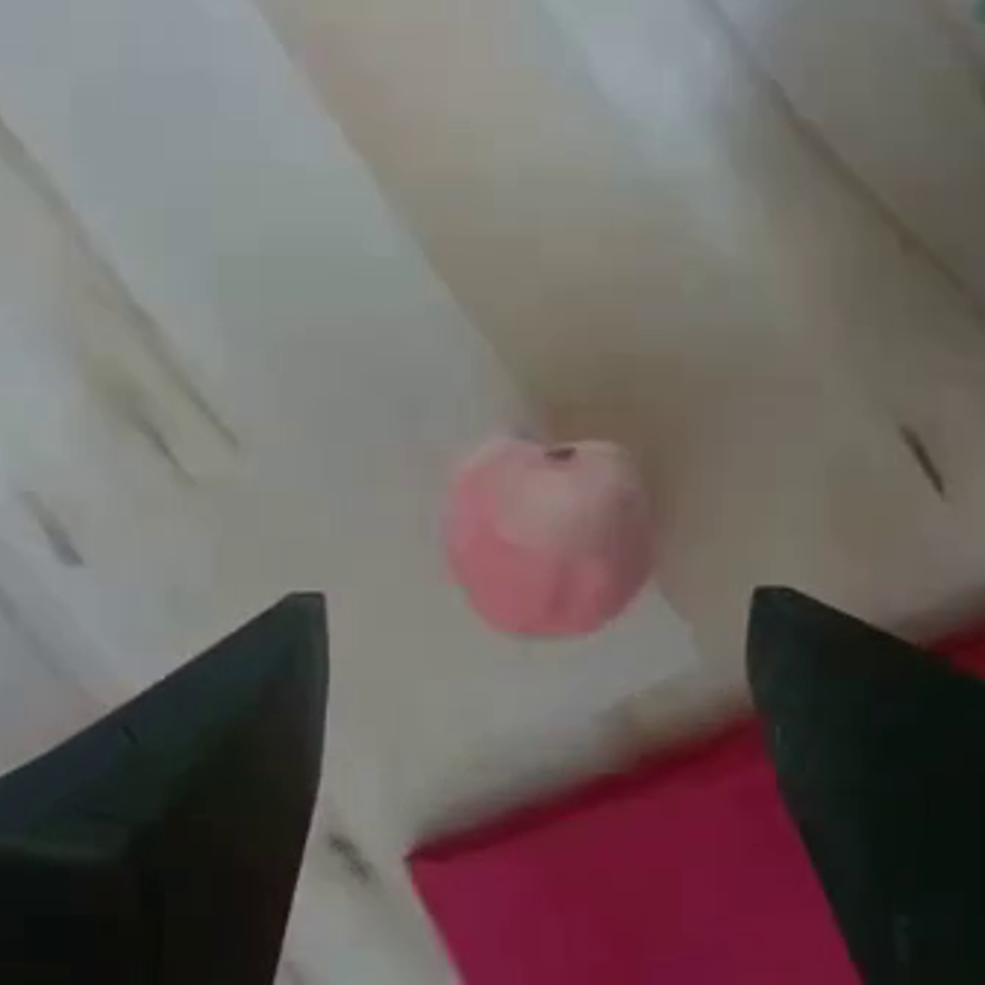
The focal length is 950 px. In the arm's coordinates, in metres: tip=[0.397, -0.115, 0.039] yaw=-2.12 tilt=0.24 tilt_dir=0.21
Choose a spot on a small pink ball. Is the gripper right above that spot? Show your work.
Small pink ball: pixel (548, 513)
Where the gripper would land: (553, 569)
Error right in the image ≈ -0.001 m
Error up in the image ≈ 0.008 m
Image right, in the arm's axes = (cos(yaw), sin(yaw)) = (cos(-2.12), sin(-2.12)) = (-0.522, -0.853)
Image up, in the arm's axes = (-sin(yaw), cos(yaw)) = (0.853, -0.522)
Move = error right * image right + error up * image up = -0.001 * (-0.522, -0.853) + 0.008 * (0.853, -0.522) = (0.007, -0.003) m
Target = tip + move = (0.397, -0.115) + (0.007, -0.003) = (0.404, -0.118) m
Distance to move = sqrt(0.007^2 + (-0.003)^2) = 0.008 m
Lined up (within 0.02 m)? 0.008 < 0.02, so yes
